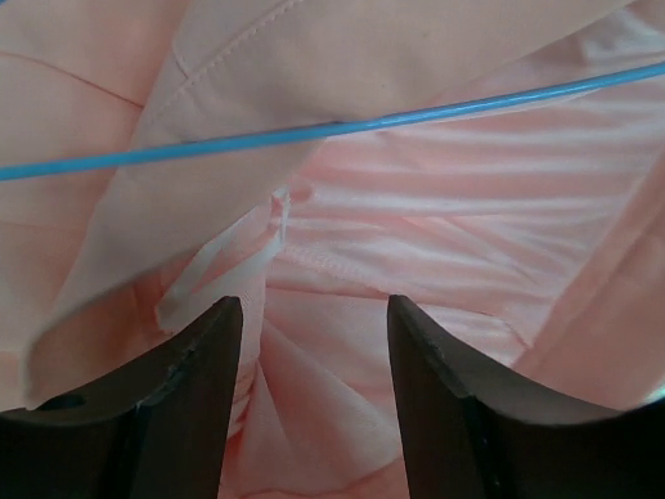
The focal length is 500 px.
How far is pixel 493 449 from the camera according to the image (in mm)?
62

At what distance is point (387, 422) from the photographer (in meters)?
0.20

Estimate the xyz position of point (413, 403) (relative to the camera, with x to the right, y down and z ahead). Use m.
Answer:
(0.018, 0.034, 0.111)

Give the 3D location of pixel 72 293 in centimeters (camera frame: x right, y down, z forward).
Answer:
(-7.5, 1.3, 14.2)

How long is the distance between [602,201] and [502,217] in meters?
0.04

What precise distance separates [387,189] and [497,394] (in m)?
0.13

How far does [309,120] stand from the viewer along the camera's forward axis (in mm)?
133

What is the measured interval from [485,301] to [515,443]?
0.491 ft

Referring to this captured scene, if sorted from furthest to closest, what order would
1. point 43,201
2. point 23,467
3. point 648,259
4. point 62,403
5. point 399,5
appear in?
point 648,259 → point 43,201 → point 399,5 → point 62,403 → point 23,467

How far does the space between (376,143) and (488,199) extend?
0.165ft

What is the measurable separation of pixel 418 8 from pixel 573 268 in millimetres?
134

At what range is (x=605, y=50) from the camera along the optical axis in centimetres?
19.7

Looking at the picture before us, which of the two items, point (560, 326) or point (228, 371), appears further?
point (560, 326)

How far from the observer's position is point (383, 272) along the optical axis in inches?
8.07

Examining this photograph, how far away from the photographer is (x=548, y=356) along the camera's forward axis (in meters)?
0.20

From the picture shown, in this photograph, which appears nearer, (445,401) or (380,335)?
(445,401)

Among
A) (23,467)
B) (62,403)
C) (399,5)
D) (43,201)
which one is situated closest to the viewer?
(23,467)

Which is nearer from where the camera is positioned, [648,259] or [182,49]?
[182,49]

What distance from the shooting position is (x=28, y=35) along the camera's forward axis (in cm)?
13.5

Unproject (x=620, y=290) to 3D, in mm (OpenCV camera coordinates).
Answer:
(112, 16, 197)

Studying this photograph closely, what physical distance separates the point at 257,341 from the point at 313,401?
0.03 m

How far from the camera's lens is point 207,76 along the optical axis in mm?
122

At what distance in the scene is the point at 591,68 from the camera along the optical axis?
0.653ft
